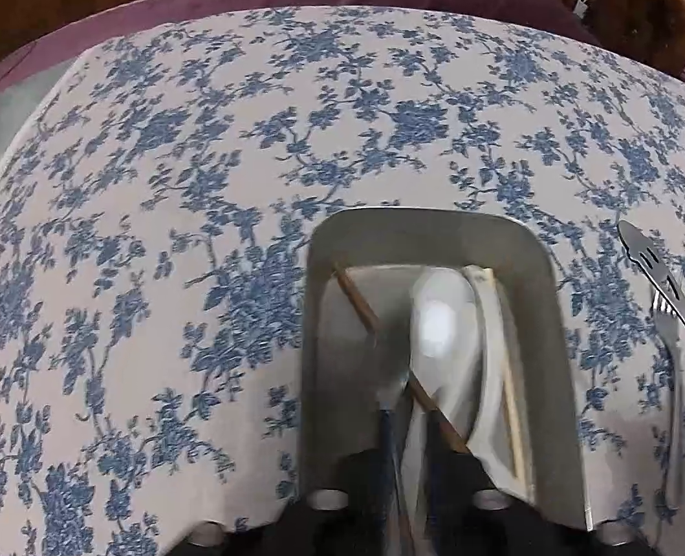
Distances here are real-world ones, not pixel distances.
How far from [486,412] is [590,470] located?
82 millimetres

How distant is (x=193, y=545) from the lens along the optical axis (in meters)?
0.064

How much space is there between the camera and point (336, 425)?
19.6 cm

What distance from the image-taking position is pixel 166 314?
0.232 metres

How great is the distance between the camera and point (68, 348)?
22.2 centimetres

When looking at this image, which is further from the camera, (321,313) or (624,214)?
(624,214)

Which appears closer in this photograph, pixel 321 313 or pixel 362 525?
pixel 362 525

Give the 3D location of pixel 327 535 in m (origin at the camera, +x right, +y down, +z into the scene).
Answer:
(-0.005, 0.052, 0.069)

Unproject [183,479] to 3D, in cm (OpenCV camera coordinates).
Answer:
(-9.1, 10.4, 18.4)

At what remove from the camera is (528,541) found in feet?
0.182

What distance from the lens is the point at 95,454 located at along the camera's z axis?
189 mm

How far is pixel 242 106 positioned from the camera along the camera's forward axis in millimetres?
331

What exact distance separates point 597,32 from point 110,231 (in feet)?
3.472

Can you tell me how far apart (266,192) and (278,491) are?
0.639 feet

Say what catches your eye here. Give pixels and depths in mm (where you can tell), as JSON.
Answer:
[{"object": "metal tray", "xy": [317, 299]}, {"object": "pale chopstick", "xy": [508, 383], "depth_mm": 201}, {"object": "brown chopstick", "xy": [362, 305], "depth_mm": 229}]

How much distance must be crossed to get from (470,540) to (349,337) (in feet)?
0.519

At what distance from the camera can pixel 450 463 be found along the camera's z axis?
0.290 ft

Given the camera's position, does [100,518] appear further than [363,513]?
Yes
